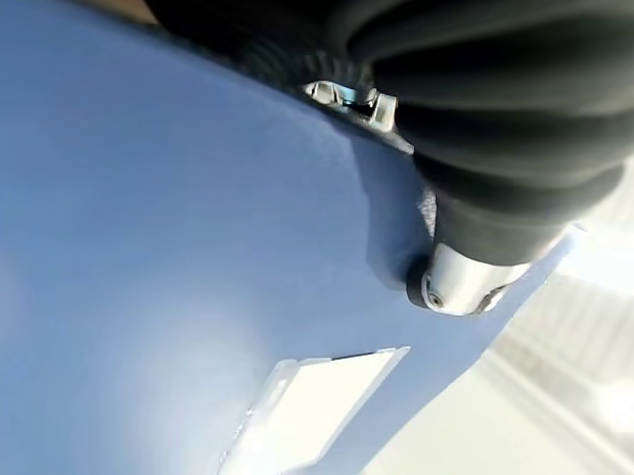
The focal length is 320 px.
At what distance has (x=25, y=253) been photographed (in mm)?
69

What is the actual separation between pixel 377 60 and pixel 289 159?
0.099 ft

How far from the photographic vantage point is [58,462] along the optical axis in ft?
0.355

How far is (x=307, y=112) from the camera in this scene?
79 millimetres

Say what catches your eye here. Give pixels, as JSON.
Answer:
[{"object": "white label", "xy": [317, 398]}]

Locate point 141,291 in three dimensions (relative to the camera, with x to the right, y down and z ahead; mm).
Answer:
(-46, 14, 84)

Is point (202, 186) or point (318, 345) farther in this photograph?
point (318, 345)

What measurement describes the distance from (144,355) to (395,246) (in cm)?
8.8

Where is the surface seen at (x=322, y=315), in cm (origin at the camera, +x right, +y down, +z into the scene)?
(0.2, 3.0, 12.3)

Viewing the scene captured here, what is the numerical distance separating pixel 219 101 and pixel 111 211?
34mm

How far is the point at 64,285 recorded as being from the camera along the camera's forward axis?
0.075 m

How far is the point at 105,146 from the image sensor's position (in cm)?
6.7

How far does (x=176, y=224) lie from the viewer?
0.079 m

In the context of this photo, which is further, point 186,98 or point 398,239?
point 398,239

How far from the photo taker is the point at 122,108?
6.6cm

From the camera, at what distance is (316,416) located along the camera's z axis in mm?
179

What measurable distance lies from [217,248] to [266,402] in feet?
0.321

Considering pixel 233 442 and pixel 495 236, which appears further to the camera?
pixel 233 442
